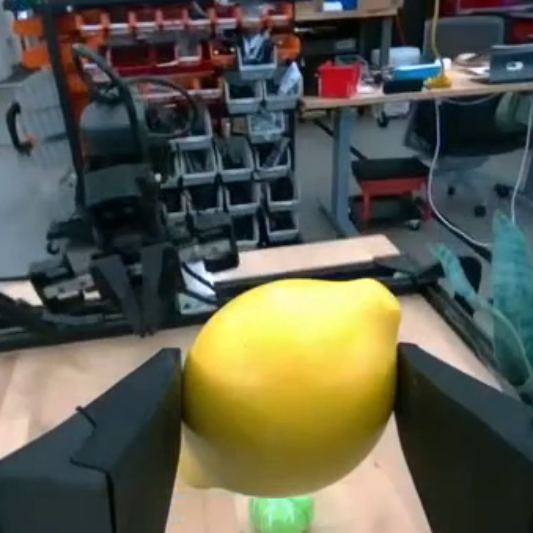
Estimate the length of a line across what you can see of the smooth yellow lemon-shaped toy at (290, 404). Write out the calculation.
True span ≈ 4.2 cm
Edge pixels: (288, 496), (293, 279)
Span in pixels = √((293 - 288)² + (496 - 279)²) = 217 px
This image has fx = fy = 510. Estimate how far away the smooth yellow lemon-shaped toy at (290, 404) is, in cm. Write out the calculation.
Depth = focal length × true span / span in pixels = 510 × 4.2 / 217 = 9.9 cm
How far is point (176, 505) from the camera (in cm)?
43.7
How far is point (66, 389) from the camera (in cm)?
56.9
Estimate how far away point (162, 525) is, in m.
0.085
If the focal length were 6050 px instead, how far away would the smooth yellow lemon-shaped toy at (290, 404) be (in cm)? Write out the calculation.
Depth = focal length × true span / span in pixels = 6050 × 4.2 / 217 = 117.1 cm
